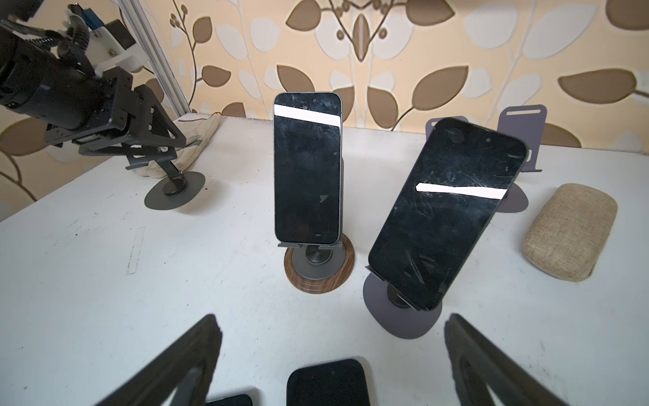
Centering the tool tip on the purple stand at (400, 320) calls for a sideways translation of seven centimetres right.
With respect to the gripper tips, the lateral displacement of the tilted phone at (446, 214) is nine centimetres right.
The move that takes the tool tip to the upright phone at (307, 176), in its own frame, is two centimetres left, zero centimetres up and sixteen centimetres forward.
Measured against the claw, the wood-based stand at (318, 281) lies left.
